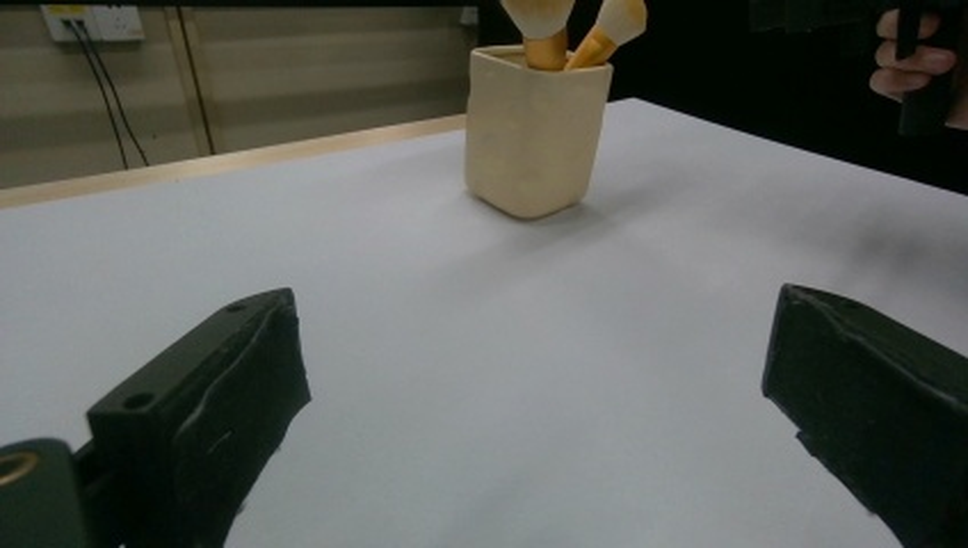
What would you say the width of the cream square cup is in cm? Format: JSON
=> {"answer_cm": 9.8}
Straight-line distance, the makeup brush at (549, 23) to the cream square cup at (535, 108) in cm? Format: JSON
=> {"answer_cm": 5.3}
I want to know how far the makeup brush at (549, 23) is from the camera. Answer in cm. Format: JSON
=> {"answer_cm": 28.1}
